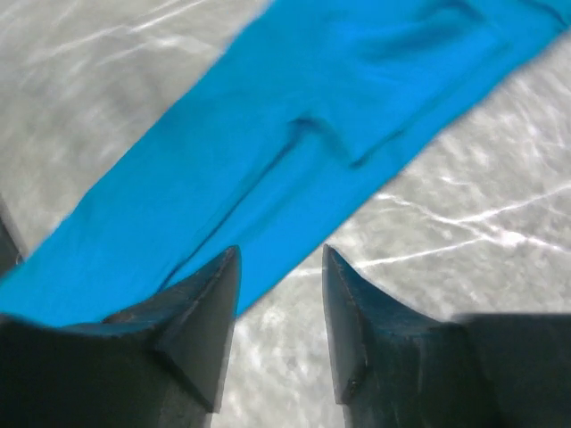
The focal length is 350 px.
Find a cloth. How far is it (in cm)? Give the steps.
Pixel: (330, 93)
Edge pixels: (210, 70), (342, 221)
Span in pixels = sqrt((342 - 210)**2 + (221 - 70)**2) = 201 px
Actual span ~ 19.8 cm
Depth = focal length * actual span / span in pixels = 350 * 19.8 / 201 = 34.5 cm
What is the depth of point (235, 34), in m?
0.349
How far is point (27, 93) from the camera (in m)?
0.387
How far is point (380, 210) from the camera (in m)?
0.324
